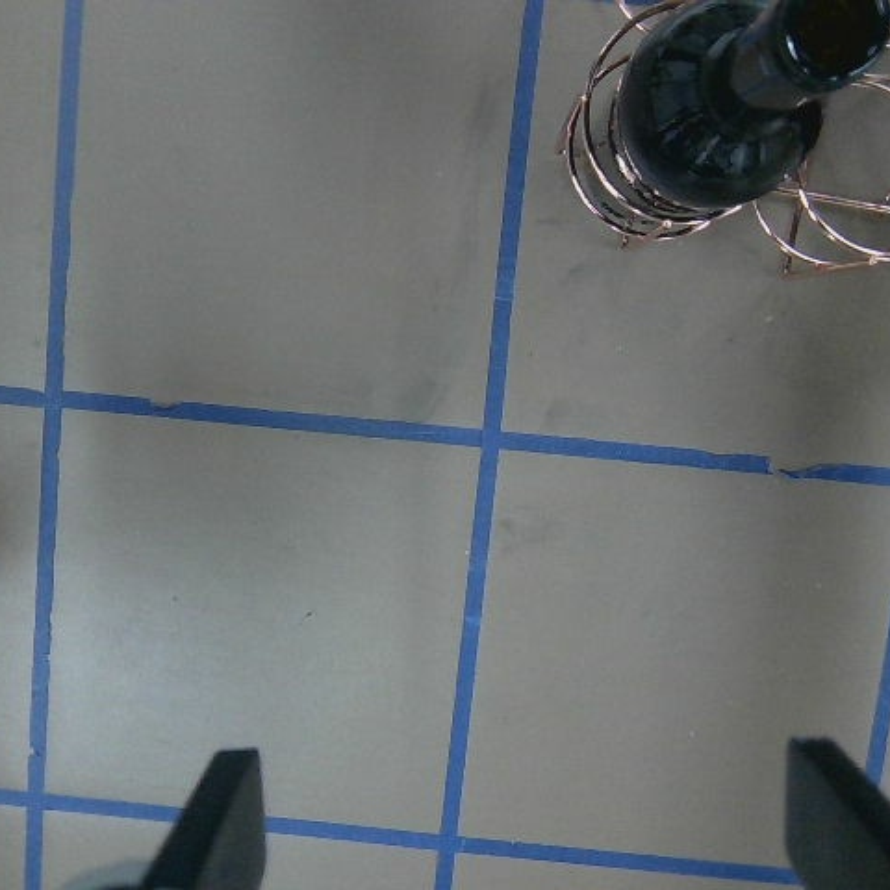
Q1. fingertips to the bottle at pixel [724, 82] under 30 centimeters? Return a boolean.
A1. true

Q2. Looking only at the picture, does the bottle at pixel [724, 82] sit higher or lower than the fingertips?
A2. higher

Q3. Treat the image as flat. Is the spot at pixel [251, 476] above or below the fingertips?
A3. above

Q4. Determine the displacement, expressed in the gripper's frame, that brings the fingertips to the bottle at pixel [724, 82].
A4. 6.9 centimeters to the right / 15.9 centimeters up / 11.3 centimeters forward

